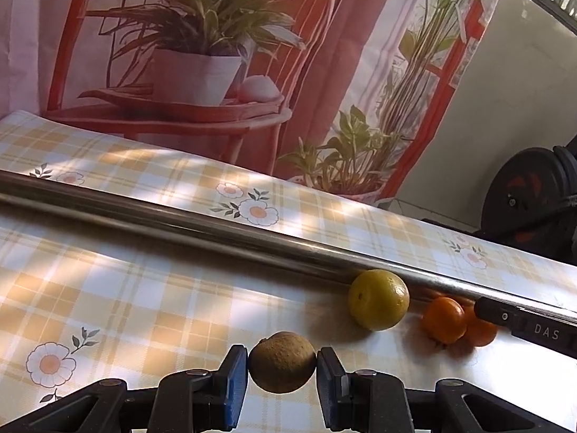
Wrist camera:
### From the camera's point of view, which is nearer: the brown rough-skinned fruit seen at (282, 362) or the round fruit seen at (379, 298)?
The brown rough-skinned fruit

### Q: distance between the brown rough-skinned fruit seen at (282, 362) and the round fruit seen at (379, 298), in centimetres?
~16.2 cm

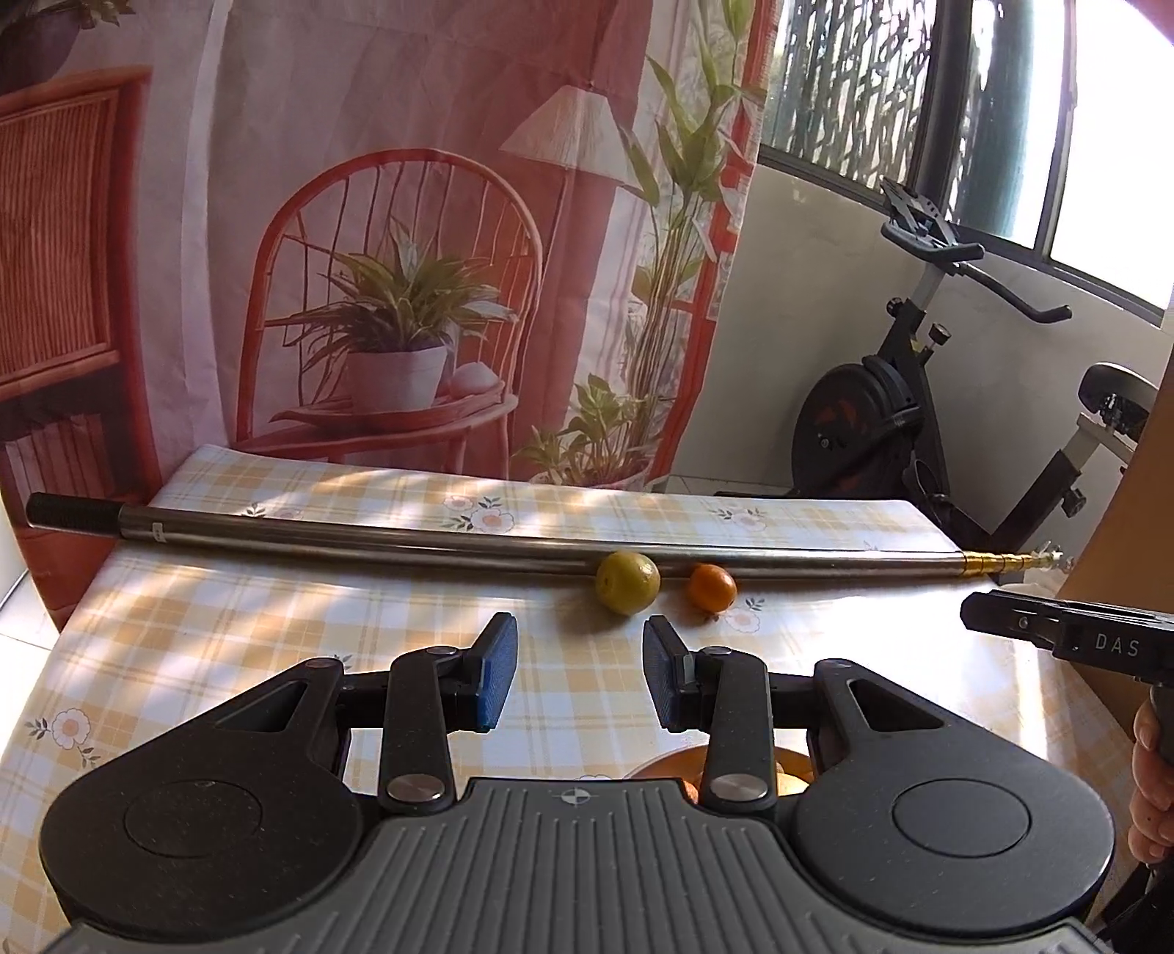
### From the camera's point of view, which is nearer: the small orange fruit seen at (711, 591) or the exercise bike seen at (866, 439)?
The small orange fruit

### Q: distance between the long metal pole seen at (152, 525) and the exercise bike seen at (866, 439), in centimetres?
~140.2 cm

